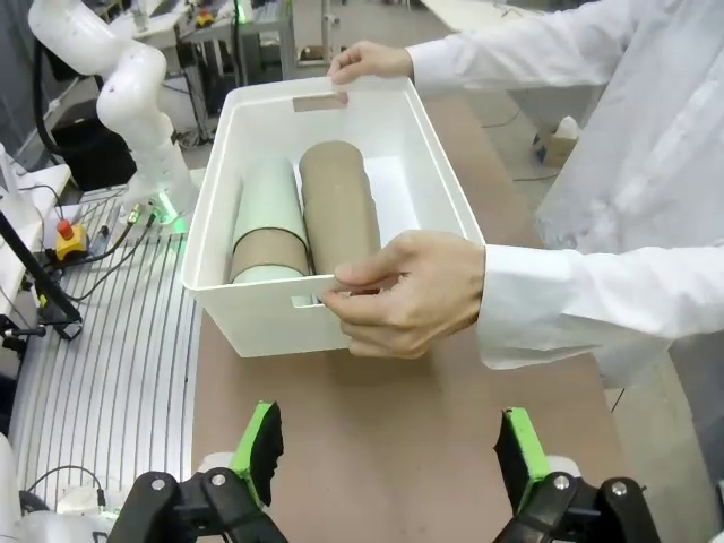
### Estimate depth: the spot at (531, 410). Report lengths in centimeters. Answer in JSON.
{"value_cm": 51.9}

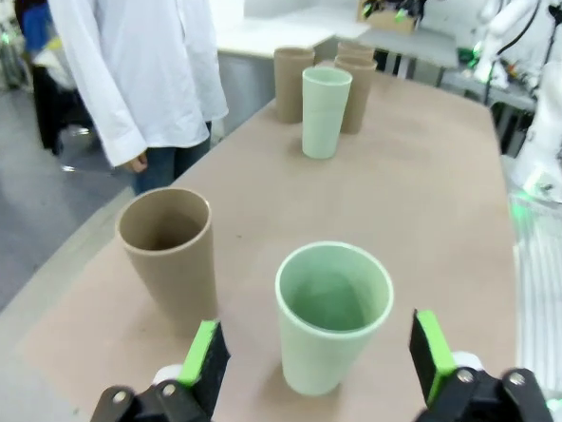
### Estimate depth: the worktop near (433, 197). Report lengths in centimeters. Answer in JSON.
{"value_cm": 58.8}

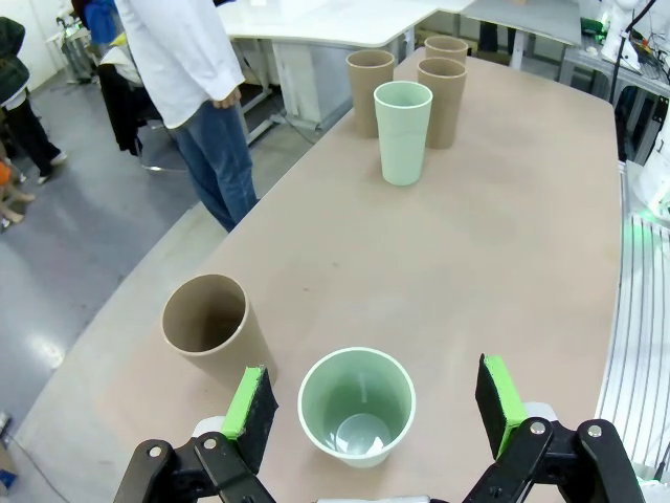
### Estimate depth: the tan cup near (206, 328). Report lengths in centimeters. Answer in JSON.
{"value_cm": 39.5}

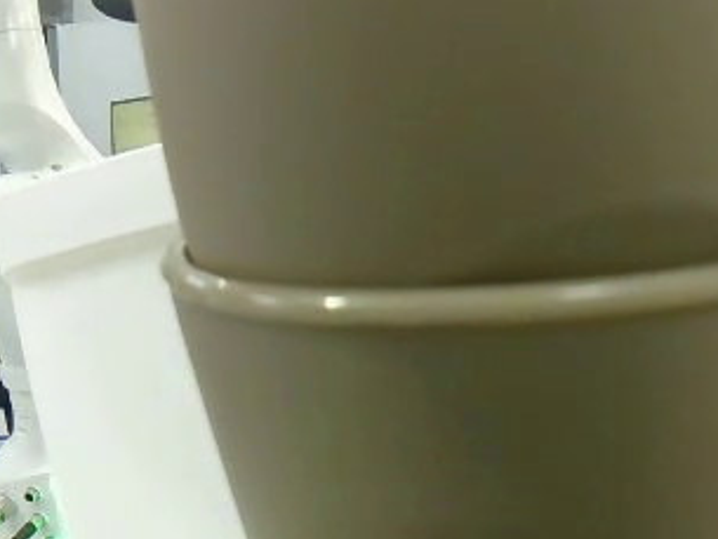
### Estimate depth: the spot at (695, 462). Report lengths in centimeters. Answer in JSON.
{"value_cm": 5.9}

